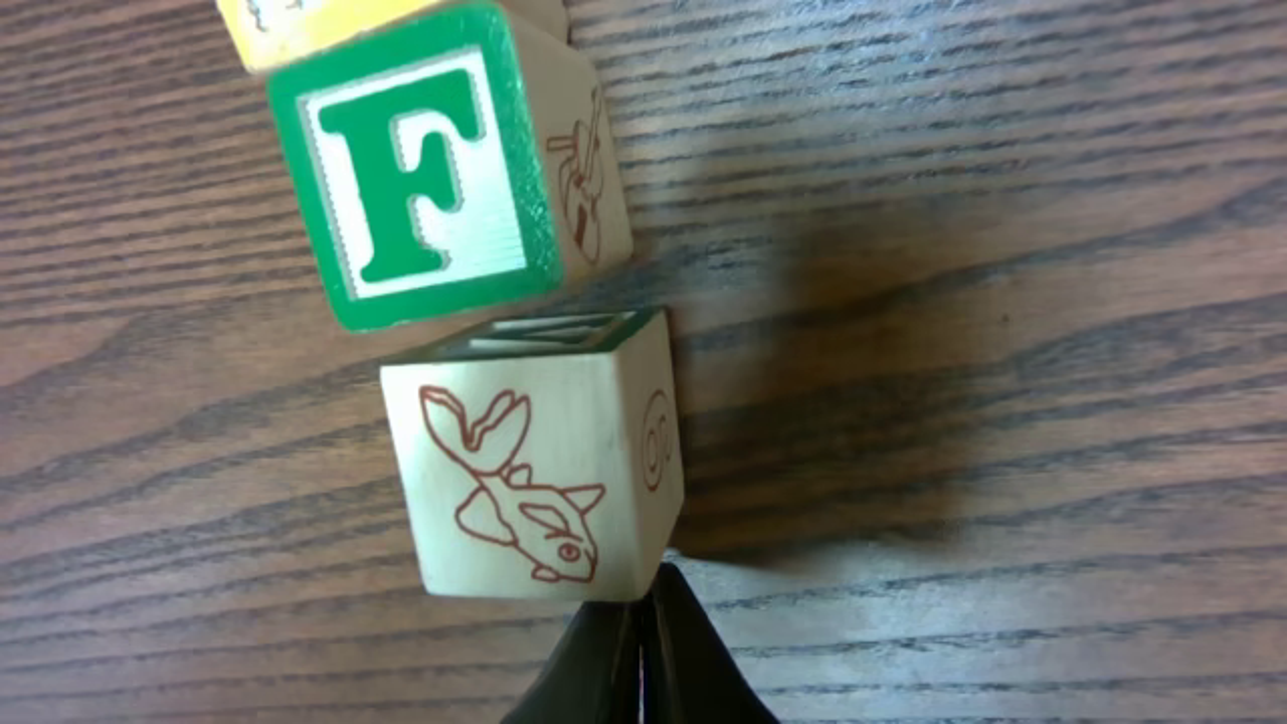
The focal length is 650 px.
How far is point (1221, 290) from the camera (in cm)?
8.1
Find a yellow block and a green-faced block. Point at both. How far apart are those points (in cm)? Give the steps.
Yellow block: at (284, 31), depth ≈ 6.9 cm
Green-faced block: at (445, 119), depth ≈ 6.7 cm
Difference across the image ≈ 2.1 cm
Depth difference = 6.9 - 6.7 = 0.2 cm
Total distance = √(difference across the image² + depth difference²) = √(2.1² + 0.2²) = 2.1 cm
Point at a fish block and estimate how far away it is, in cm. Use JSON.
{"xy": [529, 405], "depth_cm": 7.3}
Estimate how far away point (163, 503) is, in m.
0.13
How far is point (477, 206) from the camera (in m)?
0.07
